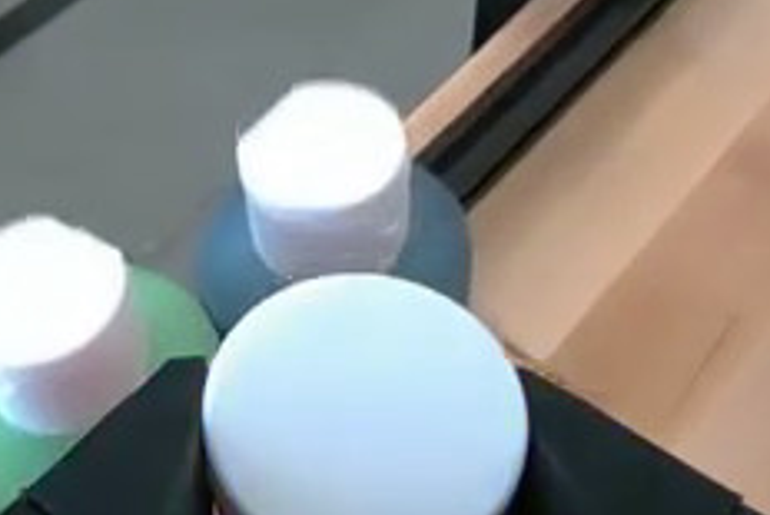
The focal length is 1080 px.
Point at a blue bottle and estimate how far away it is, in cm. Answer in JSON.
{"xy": [340, 210], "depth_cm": 16.4}
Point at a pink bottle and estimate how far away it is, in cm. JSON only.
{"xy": [360, 397], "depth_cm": 8.9}
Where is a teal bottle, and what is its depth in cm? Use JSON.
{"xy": [64, 317], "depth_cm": 15.5}
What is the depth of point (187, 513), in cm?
8.1
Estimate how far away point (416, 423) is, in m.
0.087
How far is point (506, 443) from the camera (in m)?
0.088
